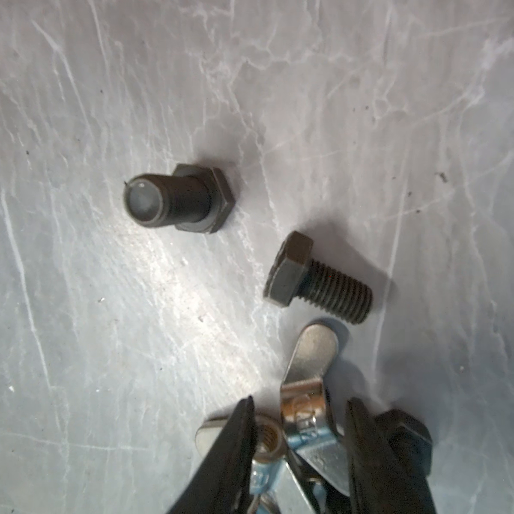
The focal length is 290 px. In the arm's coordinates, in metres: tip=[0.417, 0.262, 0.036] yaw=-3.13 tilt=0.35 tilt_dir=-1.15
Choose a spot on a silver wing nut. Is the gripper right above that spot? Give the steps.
Silver wing nut: pixel (305, 422)
Spot straight below the gripper: (298, 405)
Error right in the image: about 0.003 m
Error up in the image: about -0.005 m
Image right, in the arm's axes = (cos(yaw), sin(yaw)) = (cos(-3.13), sin(-3.13)) = (-1.000, -0.012)
Image up, in the arm's axes = (-sin(yaw), cos(yaw)) = (0.012, -1.000)
Move = error right * image right + error up * image up = 0.003 * (-1.000, -0.012) + (-0.005) * (0.012, -1.000) = (-0.003, 0.005) m
Target = tip + move = (0.417, 0.262) + (-0.003, 0.005) = (0.414, 0.267) m
Length of the move = sqrt((-0.003)^2 + 0.005^2) = 0.006 m
Lined up (within 0.02 m)? 0.006 < 0.02, so yes
